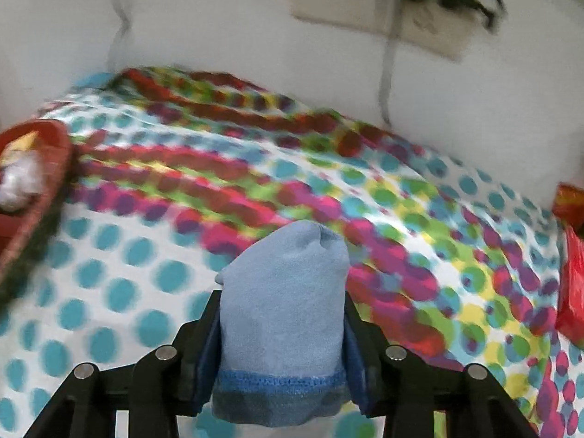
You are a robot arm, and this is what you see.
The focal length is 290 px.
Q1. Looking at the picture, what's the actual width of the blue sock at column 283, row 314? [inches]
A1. ~1.7 inches.

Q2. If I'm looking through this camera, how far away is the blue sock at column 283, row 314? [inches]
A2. ~3.5 inches.

